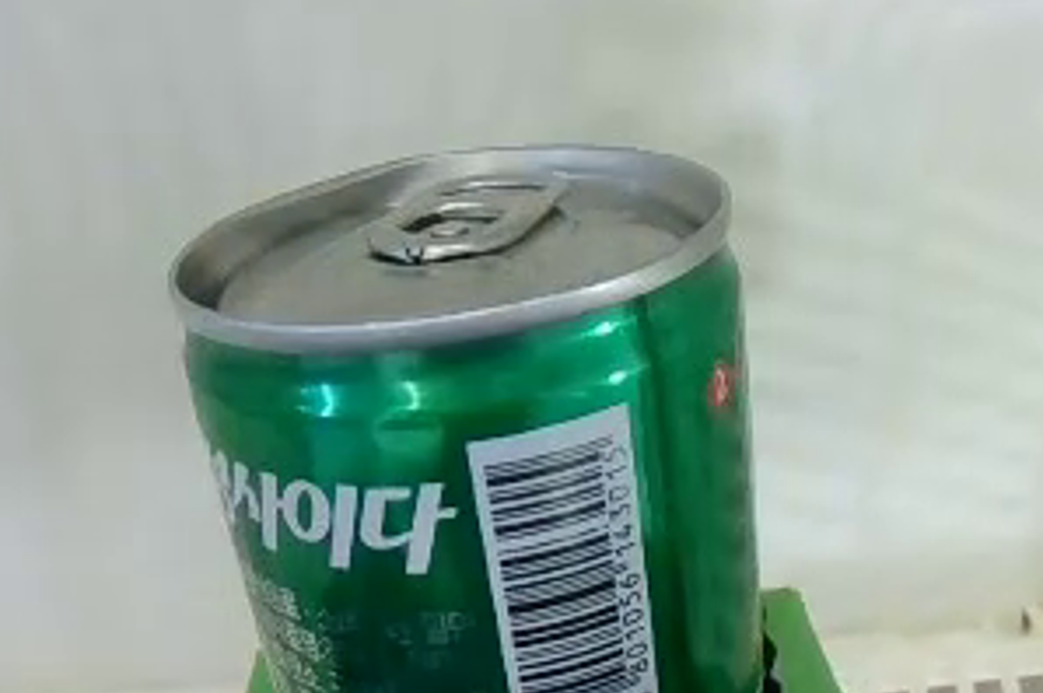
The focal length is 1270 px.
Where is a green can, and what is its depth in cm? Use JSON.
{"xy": [463, 365], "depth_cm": 10.0}
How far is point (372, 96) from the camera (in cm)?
22.1
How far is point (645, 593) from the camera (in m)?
0.109
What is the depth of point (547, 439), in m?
0.102
